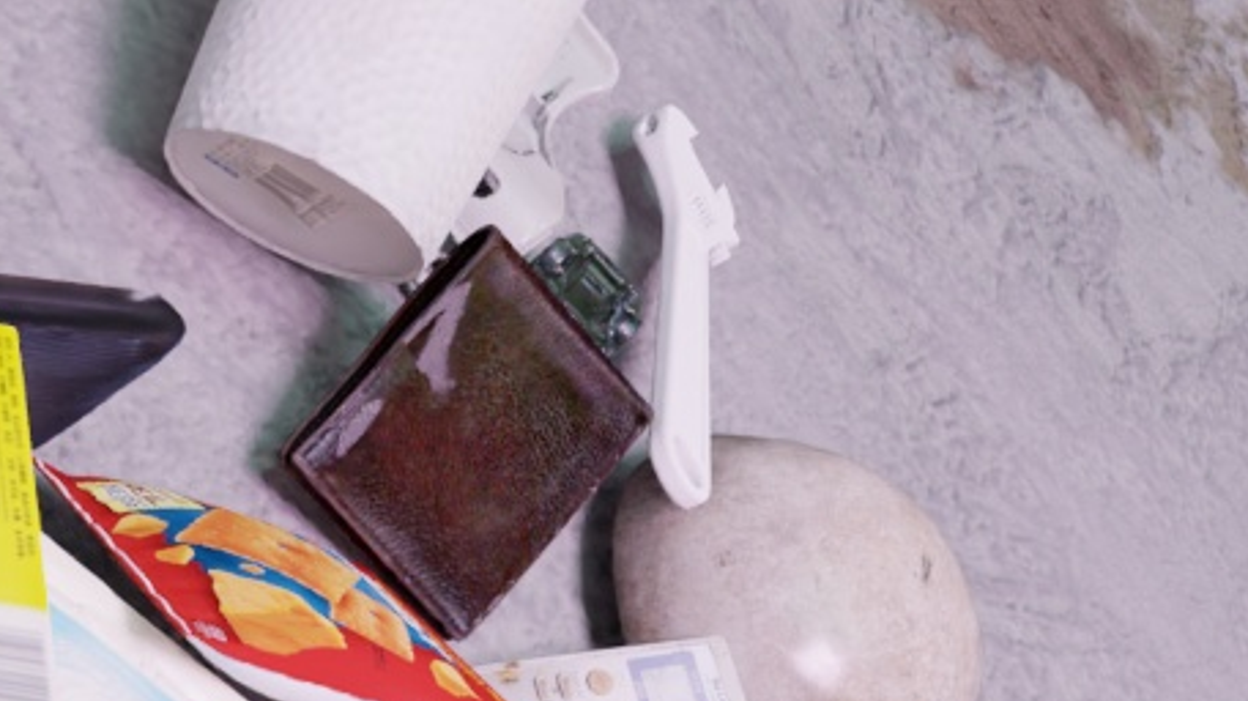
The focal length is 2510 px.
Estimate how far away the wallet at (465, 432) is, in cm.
90.3
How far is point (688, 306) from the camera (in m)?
1.017
